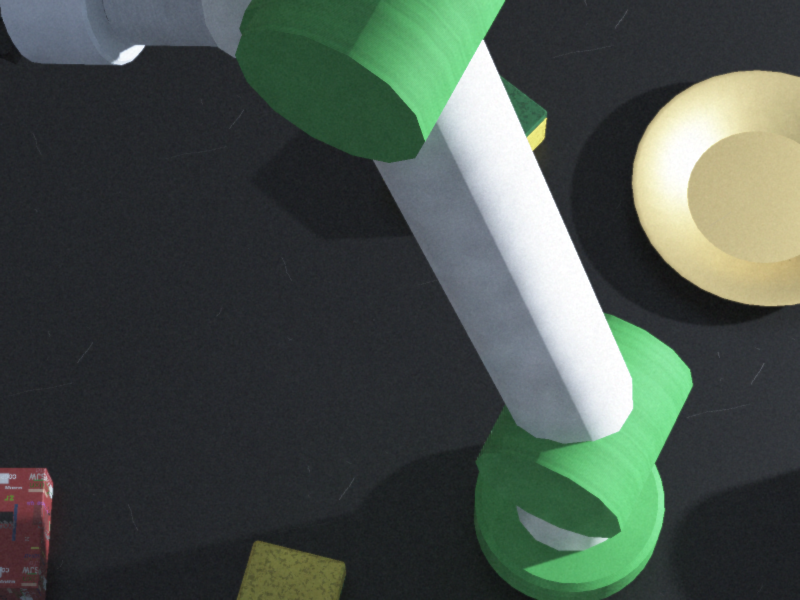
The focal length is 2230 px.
| front-most of the surface at (141, 95), the surface at (144, 41) | The surface at (144, 41). |
| the surface at (662, 158) z distance from camera | 4.6 feet. |
| depth to the surface at (719, 227) | 4.6 feet. |
